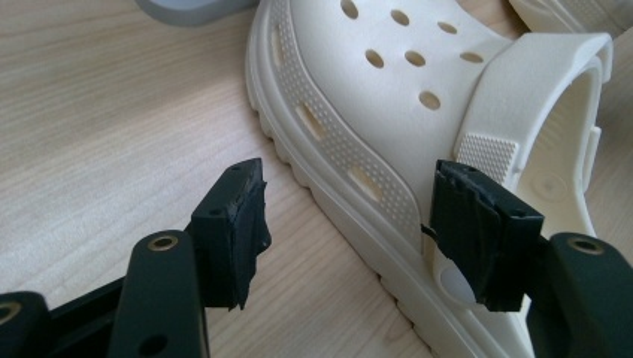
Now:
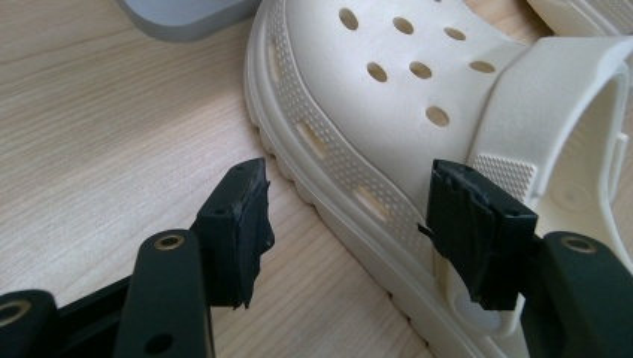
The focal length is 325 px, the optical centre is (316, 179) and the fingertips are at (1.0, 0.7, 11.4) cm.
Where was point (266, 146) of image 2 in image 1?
[264, 130]
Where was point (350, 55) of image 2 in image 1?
[349, 42]
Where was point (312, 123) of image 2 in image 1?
[311, 105]
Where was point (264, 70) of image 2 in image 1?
[267, 55]
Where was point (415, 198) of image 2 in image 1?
[409, 182]
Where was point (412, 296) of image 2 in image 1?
[401, 276]
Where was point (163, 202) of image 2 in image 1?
[162, 178]
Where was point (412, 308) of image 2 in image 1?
[400, 288]
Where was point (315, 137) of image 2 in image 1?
[314, 120]
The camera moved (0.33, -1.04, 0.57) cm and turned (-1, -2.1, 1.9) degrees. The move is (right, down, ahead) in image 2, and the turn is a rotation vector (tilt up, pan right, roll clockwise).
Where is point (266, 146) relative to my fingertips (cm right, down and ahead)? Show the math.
Match in image 1: (264, 130)
Lens distortion: small
Without the rotation = (264, 130) rotated by (1, 2.1, -1.9) degrees = (274, 126)
Shift in y = 126 - 146 = -20 px
Pixels from centre = 126 - 179 = -53 px
Depth = (focal length × move down - pixels from centre × move ahead) / shift = (325 × (-1.04) - (-53) × 0.57) / (-20) = (-338 - (-30.21)) / (-20) = -307.79 / (-20) = 15.4 cm
Right of the camera = (x - centre x) × depth / focal length = (266 - 316) × 15.4 / 325 = -2.4 cm
Down from the camera = (y - centre y) × depth / focal length = (146 - 179) × 15.4 / 325 = -1.6 cm
From the fingertips = (right, down, depth) - fingertips = (-2.4, -1.6, 15.4) - (1.0, 0.7, 11.4) = (-3.4, -2.3, 4.0) cm
If I closed now, would that point be between the fingertips? no
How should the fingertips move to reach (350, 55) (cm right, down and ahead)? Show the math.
Match in image 1: (349, 42)
Lens distortion: small
Without the rotation = (349, 42) rotated by (1, 2.1, -1.9) degrees = (357, 33)
Shift in y = 33 - 55 = -22 px
Pixels from centre = 33 - 179 = -146 px
Depth = (focal length × move down - pixels from centre × move ahead) / shift = (325 × (-1.04) - (-146) × 0.57) / (-22) = (-338 - (-83.22)) / (-22) = -254.78 / (-22) = 11.6 cm
Right of the camera = (x - centre x) × depth / focal length = (350 - 316) × 11.6 / 325 = 1.2 cm
Down from the camera = (y - centre y) × depth / focal length = (55 - 179) × 11.6 / 325 = -4.4 cm
From the fingertips = (right, down, depth) - fingertips = (1.2, -4.4, 11.6) - (1.0, 0.7, 11.4) = (0.2, -5.1, 0.2) cm
If I closed now, would that point be between the fingertips? no
